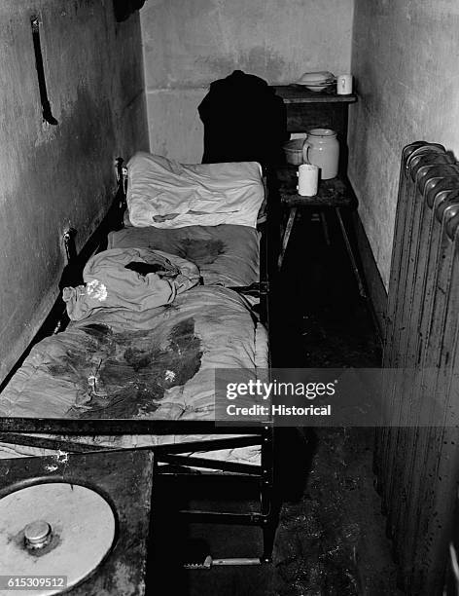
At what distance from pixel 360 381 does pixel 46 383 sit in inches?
63.8

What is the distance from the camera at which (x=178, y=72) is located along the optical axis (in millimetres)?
4551

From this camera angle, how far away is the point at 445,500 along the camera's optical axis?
150cm

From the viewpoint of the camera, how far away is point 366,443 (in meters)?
2.69

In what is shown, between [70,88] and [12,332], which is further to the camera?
[70,88]

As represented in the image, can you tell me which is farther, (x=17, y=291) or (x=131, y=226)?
(x=131, y=226)

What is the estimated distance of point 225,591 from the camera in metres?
2.04

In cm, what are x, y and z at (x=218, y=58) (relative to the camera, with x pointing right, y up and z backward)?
(-8, 175, -449)

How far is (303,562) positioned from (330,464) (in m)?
0.53

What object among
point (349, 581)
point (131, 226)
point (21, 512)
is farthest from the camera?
point (131, 226)

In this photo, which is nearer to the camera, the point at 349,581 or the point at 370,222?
the point at 349,581

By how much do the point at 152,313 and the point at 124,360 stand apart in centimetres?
28

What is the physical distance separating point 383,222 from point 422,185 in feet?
5.58

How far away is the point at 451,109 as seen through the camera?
2057 mm

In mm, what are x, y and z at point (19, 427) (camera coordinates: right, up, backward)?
(-579, -356, -1688)

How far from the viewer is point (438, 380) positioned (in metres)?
1.50

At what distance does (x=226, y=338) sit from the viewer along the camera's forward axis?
90.2 inches

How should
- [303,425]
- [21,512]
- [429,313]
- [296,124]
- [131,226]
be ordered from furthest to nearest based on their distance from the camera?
[296,124] > [131,226] > [303,425] > [429,313] > [21,512]

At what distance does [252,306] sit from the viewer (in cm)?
266

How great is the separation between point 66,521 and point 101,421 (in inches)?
18.9

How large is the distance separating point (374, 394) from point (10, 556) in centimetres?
213

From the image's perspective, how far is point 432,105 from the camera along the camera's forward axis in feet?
7.60

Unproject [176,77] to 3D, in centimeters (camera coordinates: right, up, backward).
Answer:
(-40, 164, -456)
